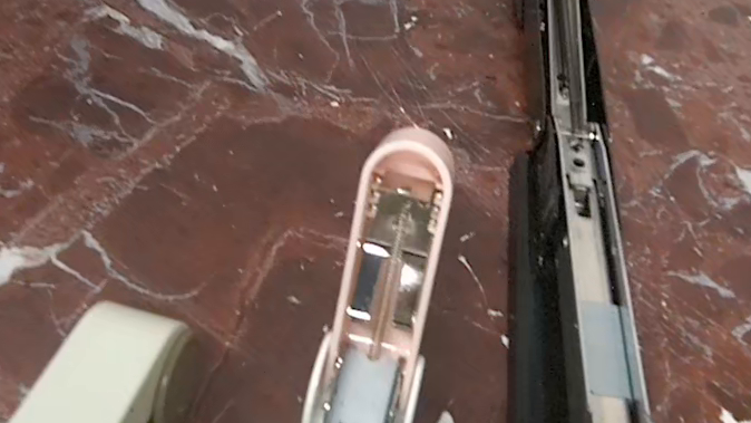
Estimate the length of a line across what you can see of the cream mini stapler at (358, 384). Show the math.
Actual span ≈ 2.7 cm
Opposite edges: (312, 373), (415, 399)
Span in pixels = √((415 - 312)² + (399 - 373)²) = 106 px
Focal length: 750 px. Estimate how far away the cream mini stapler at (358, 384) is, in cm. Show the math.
Depth = focal length × actual span / span in pixels = 750 × 2.7 / 106 = 19.1 cm
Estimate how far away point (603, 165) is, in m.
0.242
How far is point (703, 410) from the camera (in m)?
0.223
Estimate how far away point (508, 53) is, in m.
0.317
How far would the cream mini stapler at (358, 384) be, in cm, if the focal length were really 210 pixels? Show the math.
Depth = focal length × actual span / span in pixels = 210 × 2.7 / 106 = 5.3 cm
